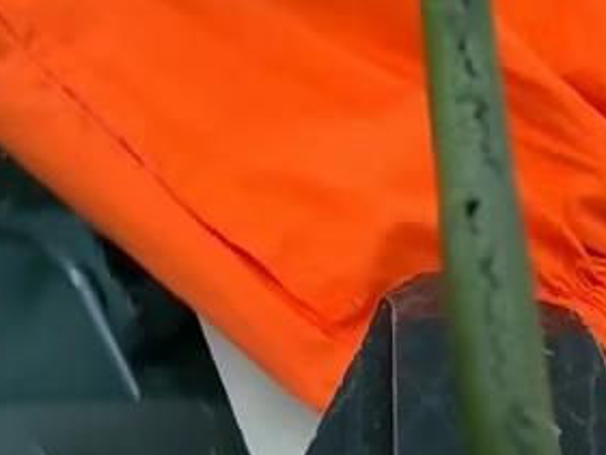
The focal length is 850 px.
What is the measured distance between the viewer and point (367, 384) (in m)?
0.07

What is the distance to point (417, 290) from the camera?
0.08 meters

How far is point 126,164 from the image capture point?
0.21 meters

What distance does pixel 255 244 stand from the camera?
8.17 inches

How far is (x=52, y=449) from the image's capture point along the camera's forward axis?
38.5cm

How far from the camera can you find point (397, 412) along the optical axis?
64 mm
